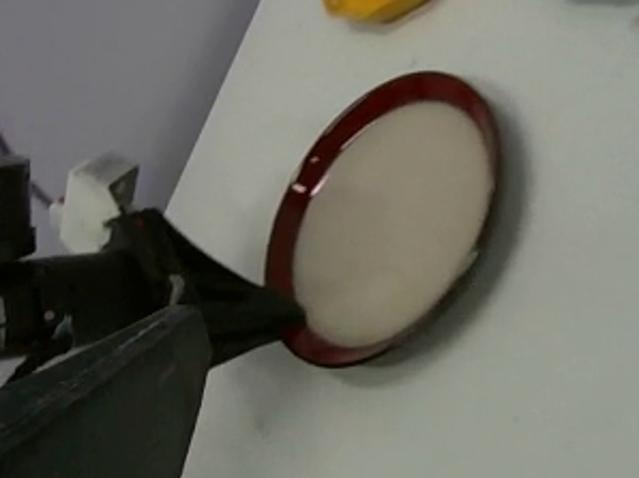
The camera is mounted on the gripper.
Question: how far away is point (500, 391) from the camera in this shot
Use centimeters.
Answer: 43.1

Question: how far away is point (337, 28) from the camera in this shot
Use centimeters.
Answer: 70.7

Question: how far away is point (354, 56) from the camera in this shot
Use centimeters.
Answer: 66.9

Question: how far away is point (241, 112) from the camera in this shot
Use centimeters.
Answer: 78.5

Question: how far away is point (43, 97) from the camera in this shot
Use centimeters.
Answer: 79.8

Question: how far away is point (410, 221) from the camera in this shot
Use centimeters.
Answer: 53.1

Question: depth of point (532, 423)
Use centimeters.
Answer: 40.7

